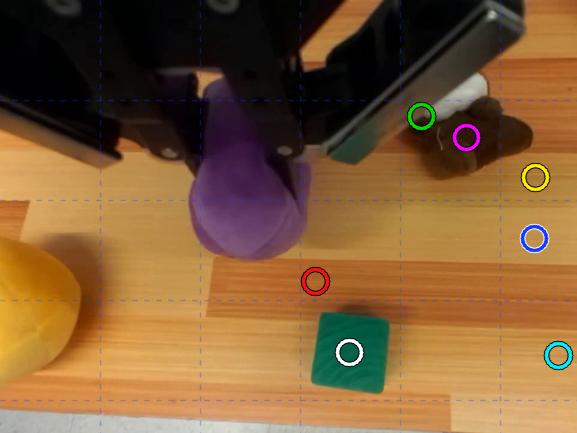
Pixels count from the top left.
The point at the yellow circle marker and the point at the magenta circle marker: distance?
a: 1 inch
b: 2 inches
b
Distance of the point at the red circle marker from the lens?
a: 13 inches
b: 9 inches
b
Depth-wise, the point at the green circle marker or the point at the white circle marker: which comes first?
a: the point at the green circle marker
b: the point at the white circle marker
a
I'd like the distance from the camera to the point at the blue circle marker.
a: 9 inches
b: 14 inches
a
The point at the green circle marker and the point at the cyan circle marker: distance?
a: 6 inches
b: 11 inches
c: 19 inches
a
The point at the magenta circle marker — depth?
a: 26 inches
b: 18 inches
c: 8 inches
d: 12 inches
c
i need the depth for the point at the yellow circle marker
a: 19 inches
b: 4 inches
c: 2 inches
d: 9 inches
d
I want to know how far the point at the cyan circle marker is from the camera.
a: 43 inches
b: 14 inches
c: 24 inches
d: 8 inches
d
